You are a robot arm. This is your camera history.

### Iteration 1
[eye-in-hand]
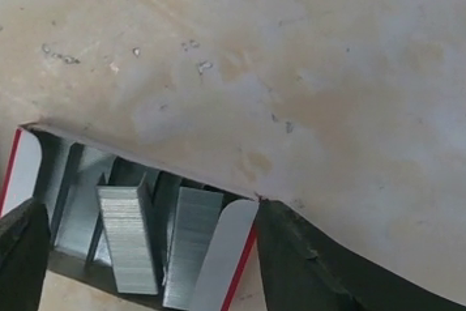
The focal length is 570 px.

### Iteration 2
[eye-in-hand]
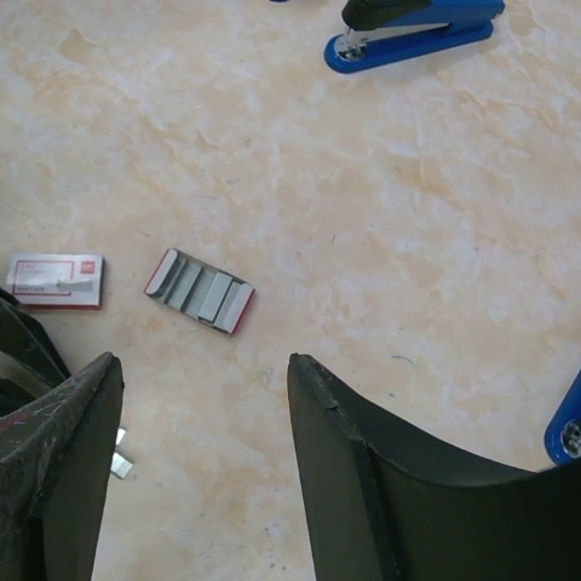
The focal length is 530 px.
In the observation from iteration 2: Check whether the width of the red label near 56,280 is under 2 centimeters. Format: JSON {"answer": false}

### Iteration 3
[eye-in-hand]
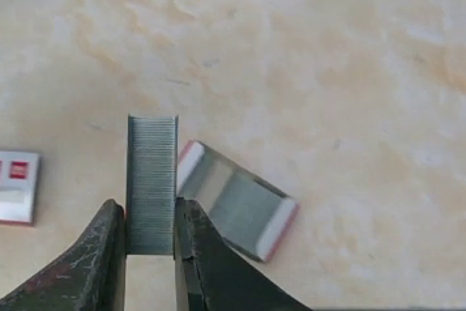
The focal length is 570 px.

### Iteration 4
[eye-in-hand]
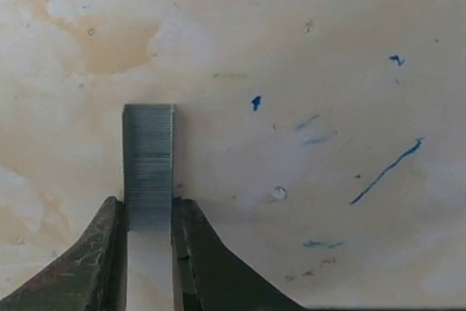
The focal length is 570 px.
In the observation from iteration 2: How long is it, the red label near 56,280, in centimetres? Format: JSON {"answer_cm": 6.8}
